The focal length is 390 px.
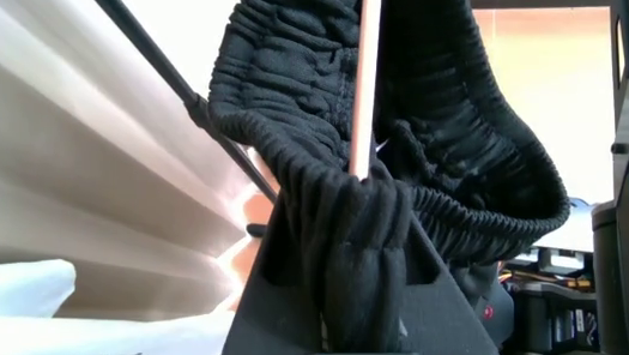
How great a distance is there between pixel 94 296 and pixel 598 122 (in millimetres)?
1531

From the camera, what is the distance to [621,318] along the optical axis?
1.191 feet

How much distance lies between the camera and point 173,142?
85.3 centimetres

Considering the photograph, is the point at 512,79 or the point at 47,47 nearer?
the point at 47,47

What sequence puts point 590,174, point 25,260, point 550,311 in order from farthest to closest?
1. point 590,174
2. point 550,311
3. point 25,260

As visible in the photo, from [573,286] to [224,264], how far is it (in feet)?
3.161

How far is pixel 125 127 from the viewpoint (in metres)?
0.682

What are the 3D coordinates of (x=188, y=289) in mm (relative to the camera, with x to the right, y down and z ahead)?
(-311, 276, 948)

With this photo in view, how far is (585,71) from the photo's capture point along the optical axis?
4.584 feet

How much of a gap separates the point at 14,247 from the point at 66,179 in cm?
13.5

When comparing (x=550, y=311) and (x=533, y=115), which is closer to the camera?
(x=550, y=311)

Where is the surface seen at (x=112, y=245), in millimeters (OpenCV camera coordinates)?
(-352, 118, 664)

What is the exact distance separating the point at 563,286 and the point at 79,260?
1.014m

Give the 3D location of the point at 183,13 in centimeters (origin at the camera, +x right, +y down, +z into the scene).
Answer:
(-27.0, -33.6, 80.1)

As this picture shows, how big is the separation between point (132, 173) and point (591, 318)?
3.243ft

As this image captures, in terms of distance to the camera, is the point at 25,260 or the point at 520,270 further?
the point at 520,270

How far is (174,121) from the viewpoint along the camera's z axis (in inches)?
33.17

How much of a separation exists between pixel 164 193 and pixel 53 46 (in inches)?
15.21

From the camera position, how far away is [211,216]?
3.568 feet

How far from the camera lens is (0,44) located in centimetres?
43.7

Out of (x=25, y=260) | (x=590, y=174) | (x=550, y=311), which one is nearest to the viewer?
(x=25, y=260)

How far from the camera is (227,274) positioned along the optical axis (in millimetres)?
1238

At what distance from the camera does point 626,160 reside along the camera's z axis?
362 millimetres
